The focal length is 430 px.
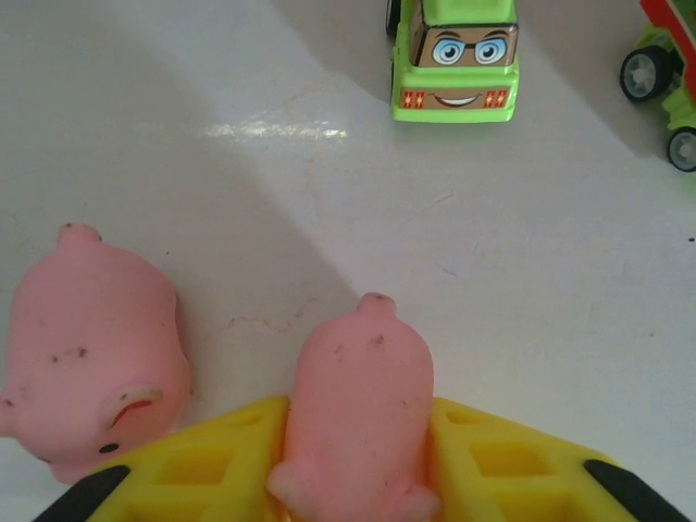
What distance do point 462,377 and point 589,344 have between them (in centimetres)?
3.1

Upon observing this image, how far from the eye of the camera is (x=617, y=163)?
109 millimetres

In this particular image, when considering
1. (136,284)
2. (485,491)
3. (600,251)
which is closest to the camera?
(485,491)

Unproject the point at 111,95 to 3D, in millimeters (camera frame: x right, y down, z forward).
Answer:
(-65, -45, 116)

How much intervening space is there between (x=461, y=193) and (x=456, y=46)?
34mm

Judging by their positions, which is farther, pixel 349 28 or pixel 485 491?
pixel 349 28

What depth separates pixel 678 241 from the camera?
104mm

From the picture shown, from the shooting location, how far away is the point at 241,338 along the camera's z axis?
10.1 centimetres

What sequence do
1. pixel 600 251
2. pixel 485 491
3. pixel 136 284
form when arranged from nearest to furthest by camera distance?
pixel 485 491 → pixel 136 284 → pixel 600 251

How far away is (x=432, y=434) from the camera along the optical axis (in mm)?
75

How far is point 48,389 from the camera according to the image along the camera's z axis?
7.4 centimetres

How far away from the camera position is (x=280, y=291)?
0.103 metres

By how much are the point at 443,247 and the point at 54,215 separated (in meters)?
0.098

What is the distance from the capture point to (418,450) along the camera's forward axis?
2.89 inches

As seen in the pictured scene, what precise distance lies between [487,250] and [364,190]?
1.33 inches

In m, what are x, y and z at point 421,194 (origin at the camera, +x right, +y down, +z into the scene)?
(0.018, -0.017, 0.108)

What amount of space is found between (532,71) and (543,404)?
0.086 metres

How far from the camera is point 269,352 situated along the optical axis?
10.0 centimetres

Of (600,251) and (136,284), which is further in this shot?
(600,251)

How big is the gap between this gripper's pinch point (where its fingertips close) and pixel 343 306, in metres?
0.026

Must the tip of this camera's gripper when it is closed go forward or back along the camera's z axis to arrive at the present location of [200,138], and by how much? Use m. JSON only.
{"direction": "forward", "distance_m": 0.019}

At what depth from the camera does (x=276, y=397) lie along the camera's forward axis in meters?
0.090

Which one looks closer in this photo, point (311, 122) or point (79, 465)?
point (79, 465)

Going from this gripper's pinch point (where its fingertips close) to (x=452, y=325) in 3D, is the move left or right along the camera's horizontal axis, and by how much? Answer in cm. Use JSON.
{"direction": "right", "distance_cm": 2.3}

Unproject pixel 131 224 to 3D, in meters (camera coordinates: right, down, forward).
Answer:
(-0.055, -0.009, 0.107)

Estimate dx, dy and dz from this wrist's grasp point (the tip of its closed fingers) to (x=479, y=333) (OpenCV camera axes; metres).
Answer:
(0.029, -0.018, 0.006)
